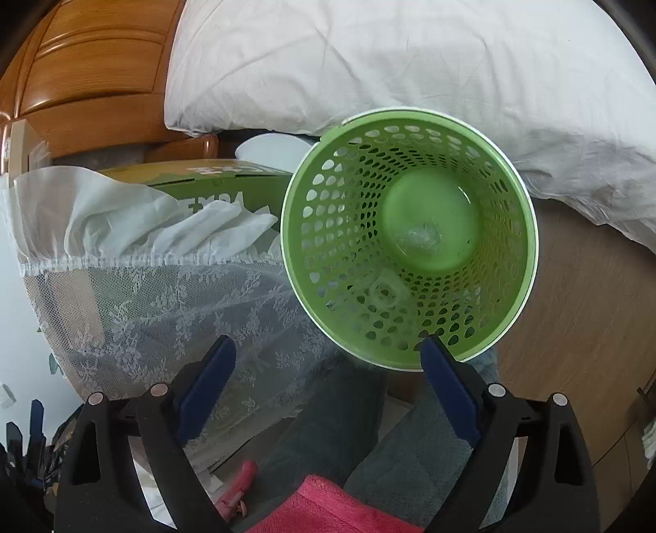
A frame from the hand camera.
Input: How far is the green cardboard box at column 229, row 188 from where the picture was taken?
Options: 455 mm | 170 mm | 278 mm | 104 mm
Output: 278 mm
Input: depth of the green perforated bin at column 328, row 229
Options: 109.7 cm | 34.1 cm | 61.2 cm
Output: 34.1 cm
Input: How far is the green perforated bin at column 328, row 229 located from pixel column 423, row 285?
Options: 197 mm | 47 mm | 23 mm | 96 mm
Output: 197 mm
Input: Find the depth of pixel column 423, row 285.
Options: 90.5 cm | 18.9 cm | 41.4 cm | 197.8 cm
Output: 41.4 cm
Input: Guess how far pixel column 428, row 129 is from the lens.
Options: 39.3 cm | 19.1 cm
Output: 19.1 cm
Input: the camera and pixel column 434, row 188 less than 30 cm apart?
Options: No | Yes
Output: No
